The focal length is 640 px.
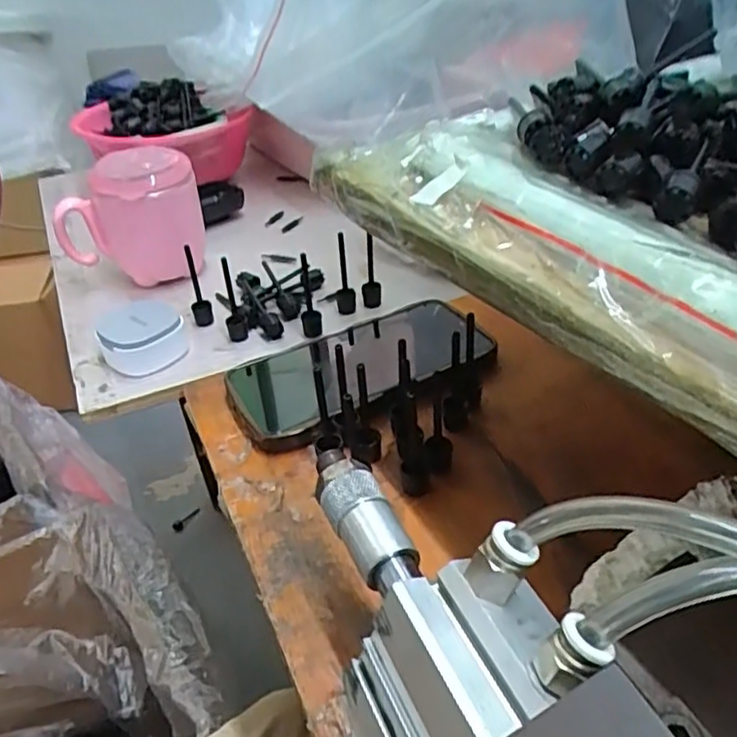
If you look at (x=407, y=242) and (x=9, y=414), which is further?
(x=9, y=414)

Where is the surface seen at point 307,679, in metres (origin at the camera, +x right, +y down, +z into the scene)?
(-0.025, 0.127, 0.263)

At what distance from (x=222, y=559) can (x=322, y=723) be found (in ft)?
3.29

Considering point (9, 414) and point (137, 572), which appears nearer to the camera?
point (137, 572)

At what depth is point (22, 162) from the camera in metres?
1.44

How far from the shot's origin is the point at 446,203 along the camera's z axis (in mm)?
271

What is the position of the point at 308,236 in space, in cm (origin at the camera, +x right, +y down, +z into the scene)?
(-5.8, -12.8, 62.7)

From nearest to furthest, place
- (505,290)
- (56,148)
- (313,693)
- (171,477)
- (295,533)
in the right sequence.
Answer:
(505,290) → (313,693) → (295,533) → (171,477) → (56,148)

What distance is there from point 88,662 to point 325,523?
520mm

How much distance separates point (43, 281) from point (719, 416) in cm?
134.0

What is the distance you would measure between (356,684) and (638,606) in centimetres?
8.8

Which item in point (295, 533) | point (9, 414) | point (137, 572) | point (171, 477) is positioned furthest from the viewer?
point (171, 477)

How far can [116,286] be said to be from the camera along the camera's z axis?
0.54m

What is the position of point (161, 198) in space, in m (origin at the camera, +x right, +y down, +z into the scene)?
(-0.156, -0.129, 0.486)

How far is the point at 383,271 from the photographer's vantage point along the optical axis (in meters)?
0.50

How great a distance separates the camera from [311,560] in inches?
12.01

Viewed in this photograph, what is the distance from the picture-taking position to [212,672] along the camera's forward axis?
0.54 meters

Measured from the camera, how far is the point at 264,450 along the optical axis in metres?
0.37

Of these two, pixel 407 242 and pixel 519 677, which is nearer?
pixel 519 677

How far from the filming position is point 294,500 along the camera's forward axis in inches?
13.35

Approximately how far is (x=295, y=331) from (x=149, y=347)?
0.11m

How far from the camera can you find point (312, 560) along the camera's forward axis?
1.001ft

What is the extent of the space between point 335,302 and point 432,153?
0.21m
